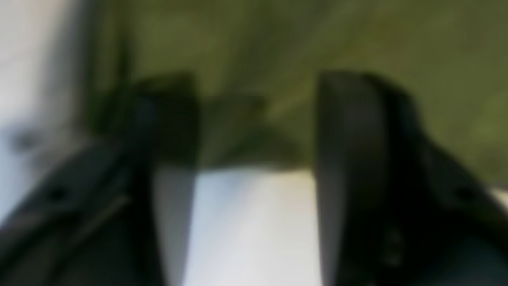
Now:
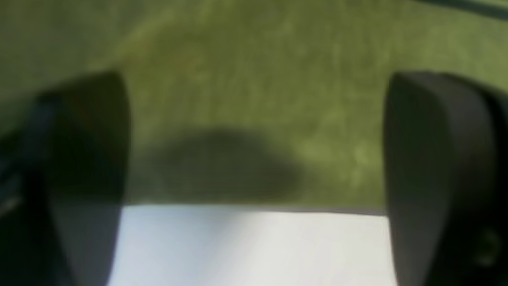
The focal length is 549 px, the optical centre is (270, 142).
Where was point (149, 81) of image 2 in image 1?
[327, 58]
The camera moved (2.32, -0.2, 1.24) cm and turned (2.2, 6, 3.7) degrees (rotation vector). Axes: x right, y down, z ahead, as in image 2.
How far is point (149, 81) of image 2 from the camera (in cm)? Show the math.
Same point in image 1: (327, 58)
Lens distortion: small
Corrected for the turn = (327, 58) rotated by (-2.2, -6, -3.7) degrees = (264, 78)
Shift in x = 264 − 149 = 115 px
Pixels from centre = 264 − 270 = -6 px
Depth = (focal length × move right − pixels from centre × move ahead) ÷ shift = (549 × 2.32 − (-6) × 1.24) ÷ 115 = (1273.68 − (-7.44)) ÷ 115 = 1281.12 ÷ 115 = 11.1 cm
